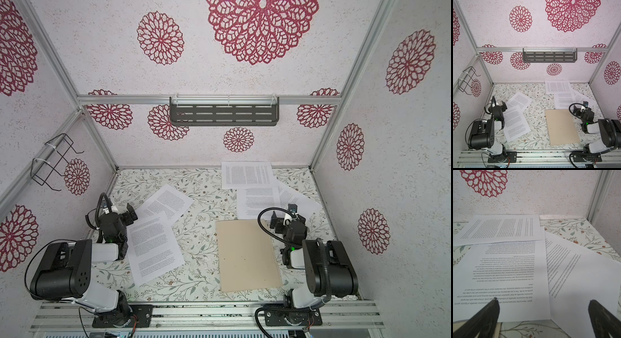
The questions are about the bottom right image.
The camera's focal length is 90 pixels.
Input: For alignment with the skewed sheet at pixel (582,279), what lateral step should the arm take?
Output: right by 9.0 centimetres
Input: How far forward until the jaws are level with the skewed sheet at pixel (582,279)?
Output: ~10.4 centimetres
